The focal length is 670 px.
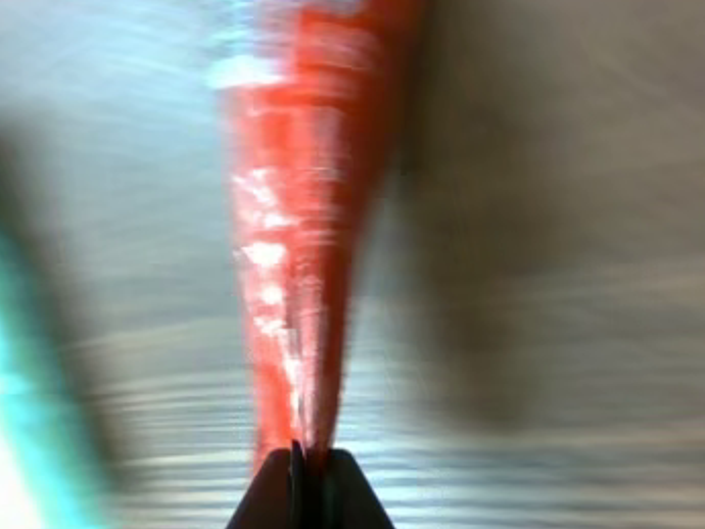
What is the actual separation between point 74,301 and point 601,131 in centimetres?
13.7

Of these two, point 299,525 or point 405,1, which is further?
point 405,1

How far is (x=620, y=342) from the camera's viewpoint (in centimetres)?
11.5

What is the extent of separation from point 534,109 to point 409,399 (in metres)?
0.064

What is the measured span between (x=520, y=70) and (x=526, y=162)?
1.5cm

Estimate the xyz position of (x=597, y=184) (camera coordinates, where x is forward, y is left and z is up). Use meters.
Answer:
(0.108, -0.039, 0.013)

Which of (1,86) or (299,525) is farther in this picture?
(1,86)

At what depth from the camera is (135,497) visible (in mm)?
193

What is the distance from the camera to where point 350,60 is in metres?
0.107

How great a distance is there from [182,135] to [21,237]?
68mm

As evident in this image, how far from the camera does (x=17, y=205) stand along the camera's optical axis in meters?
0.171

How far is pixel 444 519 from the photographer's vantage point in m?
0.146

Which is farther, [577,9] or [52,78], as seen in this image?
[52,78]

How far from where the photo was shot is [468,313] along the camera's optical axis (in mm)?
126

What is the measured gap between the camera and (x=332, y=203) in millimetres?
106

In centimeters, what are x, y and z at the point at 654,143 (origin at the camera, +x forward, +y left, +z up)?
(10.2, -4.6, 1.8)

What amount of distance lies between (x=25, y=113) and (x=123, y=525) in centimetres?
12.5

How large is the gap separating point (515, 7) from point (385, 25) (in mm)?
21

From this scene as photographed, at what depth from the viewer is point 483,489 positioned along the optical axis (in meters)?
0.138

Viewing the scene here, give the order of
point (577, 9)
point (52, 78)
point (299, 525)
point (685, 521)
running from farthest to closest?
point (52, 78)
point (685, 521)
point (577, 9)
point (299, 525)

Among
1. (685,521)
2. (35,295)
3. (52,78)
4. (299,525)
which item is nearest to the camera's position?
(299,525)

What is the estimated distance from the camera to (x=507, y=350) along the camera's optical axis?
125 mm

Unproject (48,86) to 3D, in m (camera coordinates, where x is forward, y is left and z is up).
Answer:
(0.152, 0.073, 0.042)
